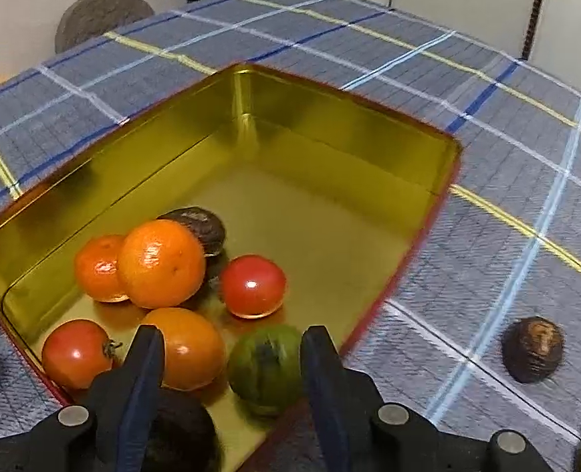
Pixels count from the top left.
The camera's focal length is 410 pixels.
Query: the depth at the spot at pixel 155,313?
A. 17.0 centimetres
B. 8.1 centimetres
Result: A
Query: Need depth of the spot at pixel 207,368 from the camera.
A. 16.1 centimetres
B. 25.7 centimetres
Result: A
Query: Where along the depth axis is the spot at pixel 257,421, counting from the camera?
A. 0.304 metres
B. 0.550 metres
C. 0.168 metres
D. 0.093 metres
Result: C
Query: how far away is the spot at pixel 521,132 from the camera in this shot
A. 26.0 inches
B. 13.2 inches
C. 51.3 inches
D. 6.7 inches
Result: B
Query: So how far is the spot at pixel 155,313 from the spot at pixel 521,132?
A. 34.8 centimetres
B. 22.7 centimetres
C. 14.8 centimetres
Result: A
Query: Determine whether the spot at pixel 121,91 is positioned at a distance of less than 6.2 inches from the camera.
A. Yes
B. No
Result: B
